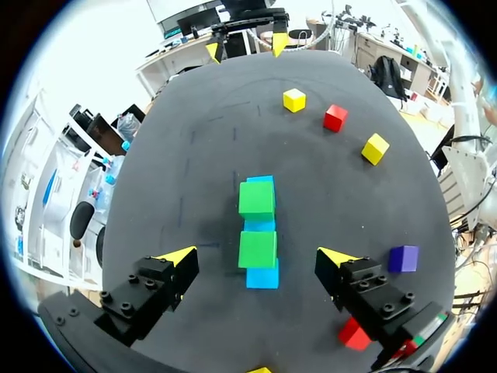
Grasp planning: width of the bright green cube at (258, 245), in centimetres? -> It's about 2.9 cm across.
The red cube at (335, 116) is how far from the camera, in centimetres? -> It's 21.4 cm away.
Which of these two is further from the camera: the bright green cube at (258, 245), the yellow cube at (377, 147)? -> The yellow cube sits farther back.
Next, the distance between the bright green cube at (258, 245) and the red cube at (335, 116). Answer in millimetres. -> That's roughly 219 mm.
